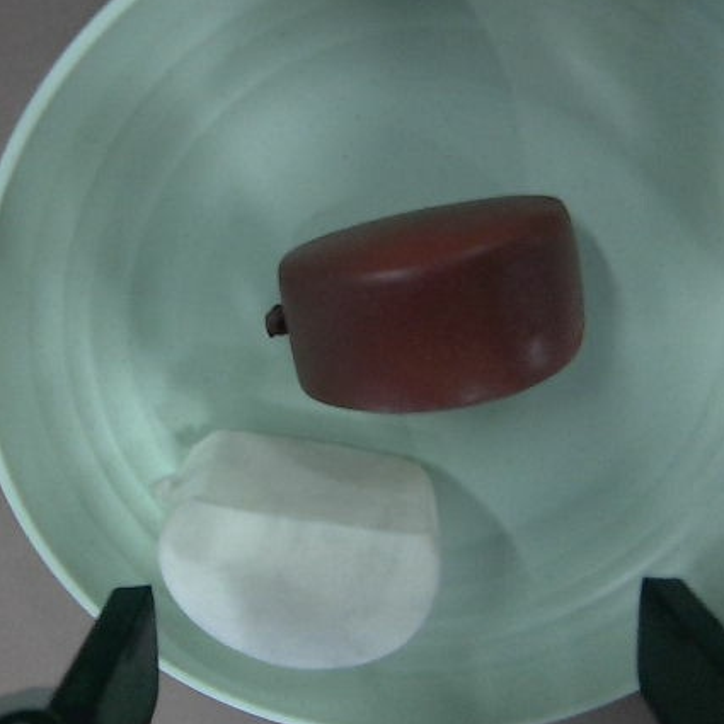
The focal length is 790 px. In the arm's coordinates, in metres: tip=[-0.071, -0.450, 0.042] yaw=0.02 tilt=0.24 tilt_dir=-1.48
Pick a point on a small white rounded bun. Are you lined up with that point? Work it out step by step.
Small white rounded bun: pixel (300, 551)
Spot straight below the gripper: (387, 577)
Error right in the picture: about -0.019 m
Error up in the picture: about 0.005 m
Picture right, in the arm's axes = (cos(yaw), sin(yaw)) = (cos(0.02), sin(0.02)) = (1.000, 0.020)
Picture up, in the arm's axes = (-sin(yaw), cos(yaw)) = (-0.020, 1.000)
Move = error right * picture right + error up * picture up = -0.019 * (1.000, 0.020) + 0.005 * (-0.020, 1.000) = (-0.019, 0.005) m
New position = tip + move = (-0.071, -0.450) + (-0.019, 0.005) = (-0.090, -0.445) m
Length of the move = sqrt((-0.019)^2 + 0.005^2) = 0.01965 m
Lined up (within 0.02 m)? 0.01965 < 0.02, so yes
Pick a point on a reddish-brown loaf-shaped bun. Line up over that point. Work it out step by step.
Reddish-brown loaf-shaped bun: pixel (435, 302)
Spot straight below the gripper: (387, 577)
Error right in the picture: about 0.007 m
Error up in the picture: about 0.063 m
Picture right, in the arm's axes = (cos(yaw), sin(yaw)) = (cos(0.02), sin(0.02)) = (1.000, 0.020)
Picture up, in the arm's axes = (-sin(yaw), cos(yaw)) = (-0.020, 1.000)
Move = error right * picture right + error up * picture up = 0.007 * (1.000, 0.020) + 0.063 * (-0.020, 1.000) = (0.006, 0.063) m
New position = tip + move = (-0.071, -0.450) + (0.006, 0.063) = (-0.065, -0.387) m
Length of the move = sqrt(0.006^2 + 0.063^2) = 0.063 m
Lined up before moving (within 0.02 m)? 0.063 >= 0.02, so no
